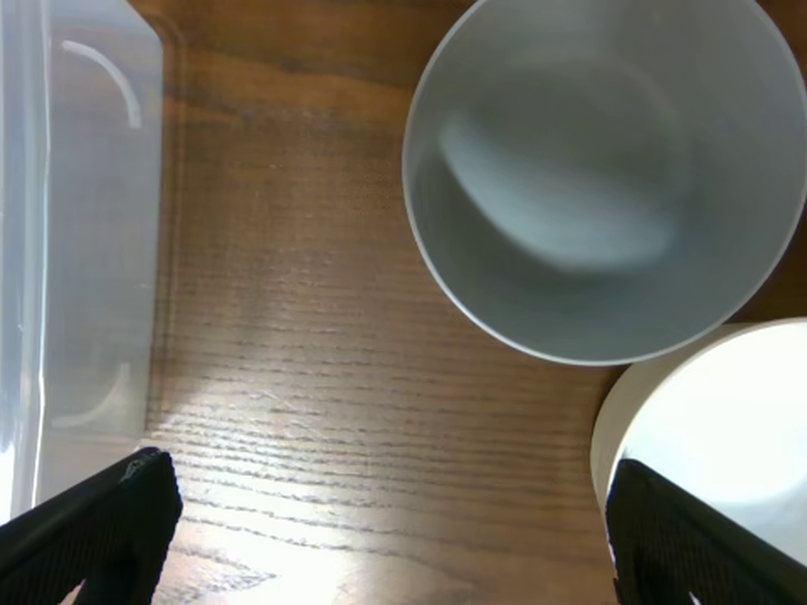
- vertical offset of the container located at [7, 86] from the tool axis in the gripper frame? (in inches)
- The gripper's vertical error to the container located at [7, 86], expressed in its own frame, is 2.4 inches up.
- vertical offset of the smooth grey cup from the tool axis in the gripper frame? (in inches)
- The gripper's vertical error to the smooth grey cup, expressed in its own frame, is 1.4 inches up.
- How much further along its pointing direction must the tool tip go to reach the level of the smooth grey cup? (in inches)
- The approach depth from the fingertips to the smooth grey cup is about 5.4 inches.
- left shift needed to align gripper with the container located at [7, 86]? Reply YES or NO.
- YES
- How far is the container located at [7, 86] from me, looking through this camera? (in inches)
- The z-distance from the camera to the container located at [7, 86] is 7.9 inches.
